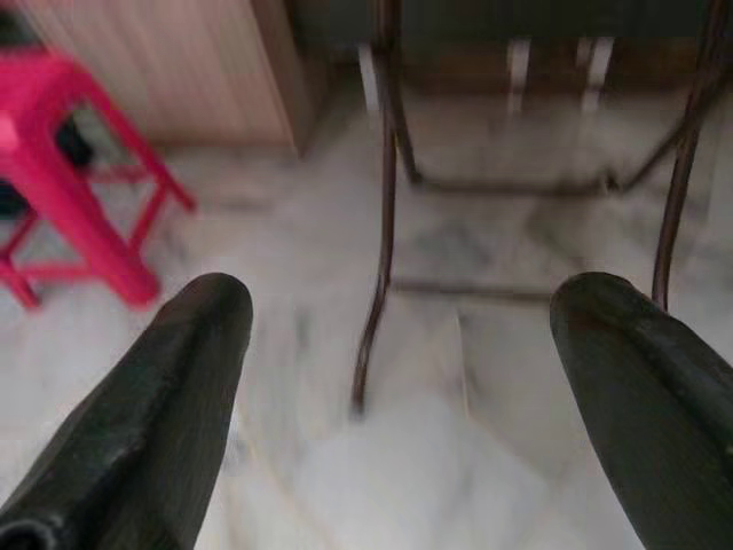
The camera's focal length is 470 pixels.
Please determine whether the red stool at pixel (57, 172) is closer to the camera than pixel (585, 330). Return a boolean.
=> false
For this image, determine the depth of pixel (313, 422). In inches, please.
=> 30.6 in
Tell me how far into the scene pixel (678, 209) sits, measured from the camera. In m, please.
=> 0.652 m
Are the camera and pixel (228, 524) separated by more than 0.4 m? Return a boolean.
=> true
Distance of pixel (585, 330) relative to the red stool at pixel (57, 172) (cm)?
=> 93.6 cm
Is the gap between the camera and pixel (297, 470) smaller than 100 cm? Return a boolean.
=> true
